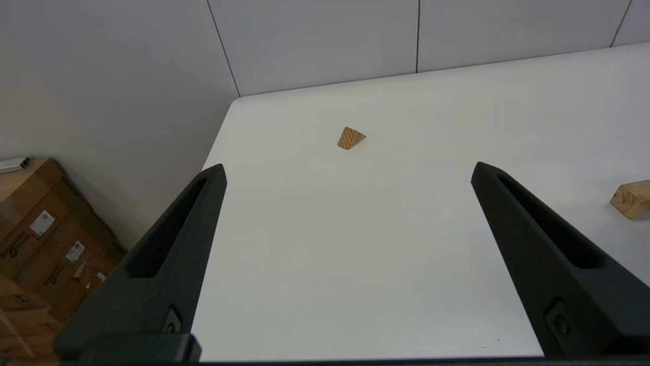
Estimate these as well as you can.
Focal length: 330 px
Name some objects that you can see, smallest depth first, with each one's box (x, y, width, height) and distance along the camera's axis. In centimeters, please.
wooden block: [338, 127, 28, 23]; 55.0 cm
brown cardboard box: [0, 159, 63, 82]; 83.5 cm
brown cardboard box: [0, 181, 79, 98]; 84.0 cm
brown cardboard box: [15, 198, 79, 106]; 89.1 cm
brown cardboard box: [5, 308, 59, 29]; 93.7 cm

